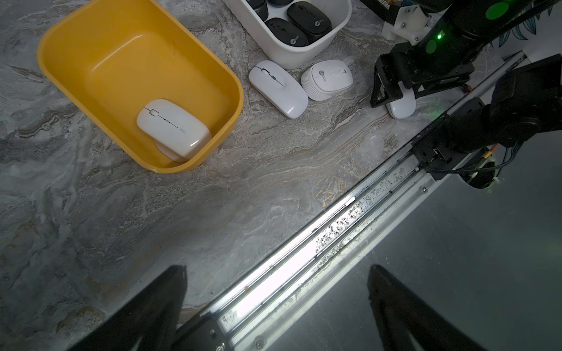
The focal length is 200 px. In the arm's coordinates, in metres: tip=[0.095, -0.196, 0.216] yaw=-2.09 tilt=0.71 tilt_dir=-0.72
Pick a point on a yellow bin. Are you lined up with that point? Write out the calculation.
Yellow bin: pixel (120, 56)
Where the gripper would land if it went straight down: (254, 235)
Offset right in the image ≈ -0.222 m
Offset up in the image ≈ 0.264 m
Image right, in the arm's axes = (cos(yaw), sin(yaw)) = (cos(-2.09), sin(-2.09)) = (-0.496, -0.868)
Image up, in the arm's axes = (-sin(yaw), cos(yaw)) = (0.868, -0.496)
Move = offset right * image right + offset up * image up = -0.222 * (-0.496, -0.868) + 0.264 * (0.868, -0.496) = (0.339, 0.062) m
Goal = tip + move = (0.095, -0.196) + (0.339, 0.062) = (0.434, -0.134) m
Length of the move = sqrt(0.339^2 + 0.062^2) = 0.345 m
Lined up (within 0.02 m)? 0.345 >= 0.02, so no
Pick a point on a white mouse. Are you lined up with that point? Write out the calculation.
White mouse: pixel (272, 79)
Where the gripper would land if it went straight down: (254, 235)
Offset right in the image ≈ 0.023 m
Offset up in the image ≈ 0.233 m
Image right, in the arm's axes = (cos(yaw), sin(yaw)) = (cos(-2.09), sin(-2.09)) = (-0.496, -0.868)
Image up, in the arm's axes = (-sin(yaw), cos(yaw)) = (0.868, -0.496)
Move = offset right * image right + offset up * image up = 0.023 * (-0.496, -0.868) + 0.233 * (0.868, -0.496) = (0.191, -0.136) m
Goal = tip + move = (0.095, -0.196) + (0.191, -0.136) = (0.286, -0.332) m
Length of the move = sqrt(0.191^2 + (-0.136)^2) = 0.234 m
Lined up (within 0.02 m)? 0.234 >= 0.02, so no
